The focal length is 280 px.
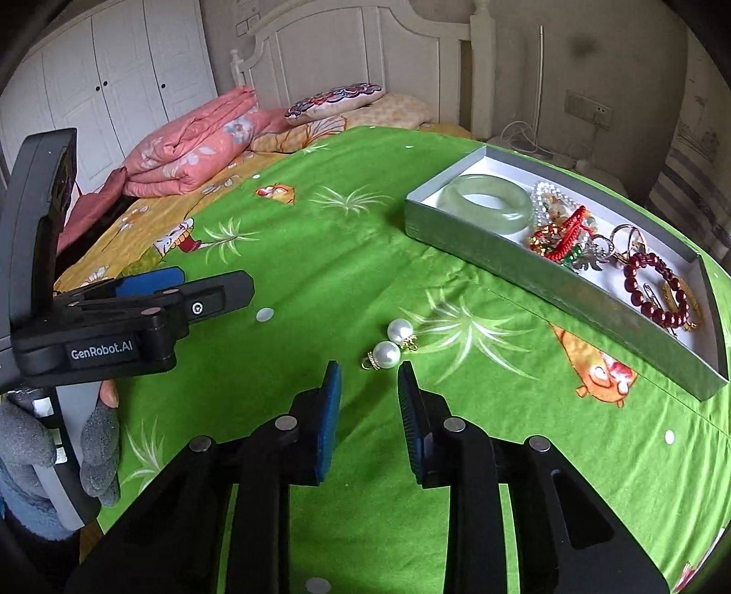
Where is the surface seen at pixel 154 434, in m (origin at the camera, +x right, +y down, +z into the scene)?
(-0.130, 0.081, 0.120)

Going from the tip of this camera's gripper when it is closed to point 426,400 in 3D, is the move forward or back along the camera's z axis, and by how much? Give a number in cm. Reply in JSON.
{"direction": "back", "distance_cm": 4.4}

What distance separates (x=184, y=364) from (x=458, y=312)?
6.92 inches

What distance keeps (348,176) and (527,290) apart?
8.64 inches

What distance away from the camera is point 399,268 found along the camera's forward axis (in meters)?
0.186

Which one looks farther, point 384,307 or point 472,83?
point 472,83

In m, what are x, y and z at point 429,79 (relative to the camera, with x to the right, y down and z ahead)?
(0.231, -0.833, 0.789)

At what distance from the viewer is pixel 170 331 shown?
7.2 centimetres

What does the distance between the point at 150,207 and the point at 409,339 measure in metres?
1.130

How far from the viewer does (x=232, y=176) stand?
76.1 cm

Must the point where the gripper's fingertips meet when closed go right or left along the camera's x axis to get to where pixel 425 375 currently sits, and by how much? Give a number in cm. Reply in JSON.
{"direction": "right", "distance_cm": 2.8}

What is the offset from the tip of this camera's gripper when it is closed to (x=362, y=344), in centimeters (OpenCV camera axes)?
(-0.4, -1.4, 2.2)

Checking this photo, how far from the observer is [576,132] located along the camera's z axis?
0.624 m

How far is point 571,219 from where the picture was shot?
183mm

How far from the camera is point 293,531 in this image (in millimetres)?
90

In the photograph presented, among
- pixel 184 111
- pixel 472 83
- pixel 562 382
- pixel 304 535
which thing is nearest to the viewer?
pixel 304 535

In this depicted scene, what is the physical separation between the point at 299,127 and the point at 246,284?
0.936 meters

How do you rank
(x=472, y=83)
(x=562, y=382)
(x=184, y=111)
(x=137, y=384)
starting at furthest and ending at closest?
1. (x=184, y=111)
2. (x=472, y=83)
3. (x=137, y=384)
4. (x=562, y=382)

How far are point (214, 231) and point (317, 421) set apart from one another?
0.240 metres

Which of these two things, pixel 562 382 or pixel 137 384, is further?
pixel 137 384

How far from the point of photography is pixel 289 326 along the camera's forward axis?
0.164m

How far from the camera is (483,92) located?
0.709 metres

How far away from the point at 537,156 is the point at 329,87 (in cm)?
97.6

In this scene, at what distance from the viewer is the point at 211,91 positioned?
4.702ft

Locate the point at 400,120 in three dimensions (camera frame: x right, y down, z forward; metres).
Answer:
(0.108, -0.597, 0.784)

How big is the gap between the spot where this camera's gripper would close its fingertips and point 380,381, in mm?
9
